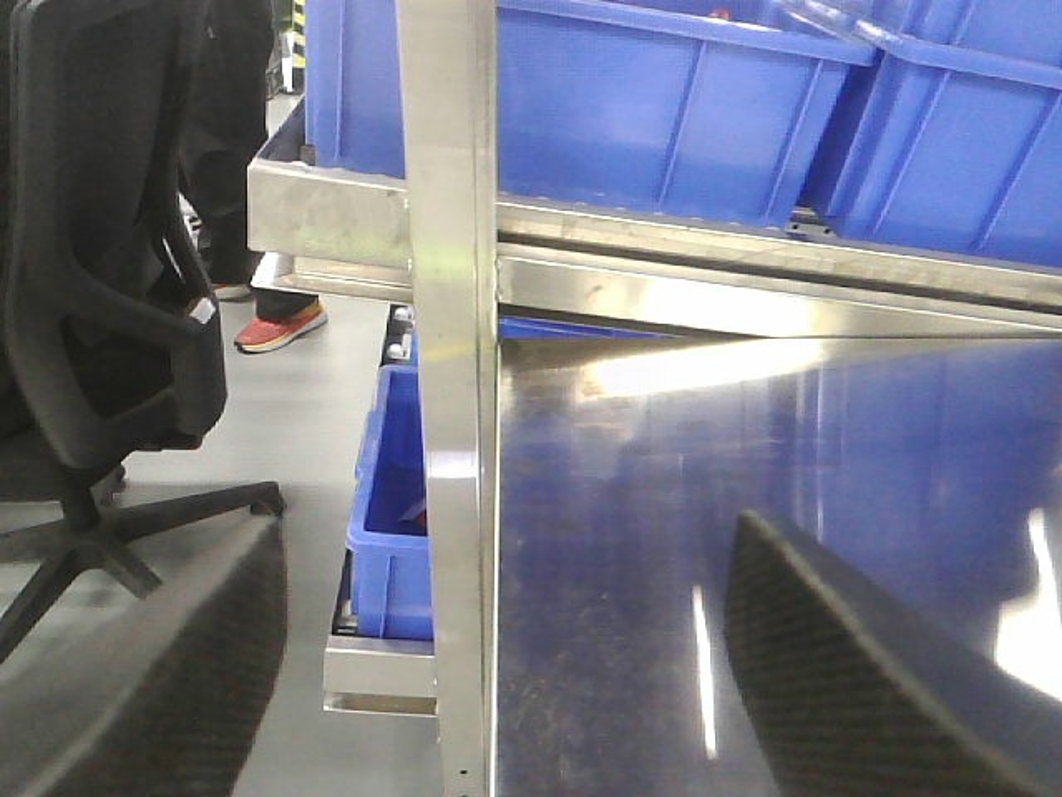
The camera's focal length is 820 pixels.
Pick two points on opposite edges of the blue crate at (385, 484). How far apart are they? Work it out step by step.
Actual size ~ 34.8 cm
Endpoints: (380, 369), (392, 636)
Apparent size = sqrt((392 - 380)**2 + (636 - 369)**2) = 267 px
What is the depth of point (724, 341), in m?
0.67
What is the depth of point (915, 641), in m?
0.08
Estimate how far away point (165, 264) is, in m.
1.17
